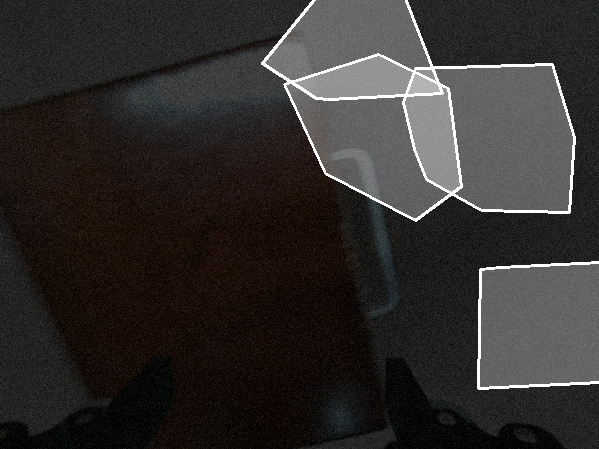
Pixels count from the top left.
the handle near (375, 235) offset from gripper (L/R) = 11.1 cm to the right.
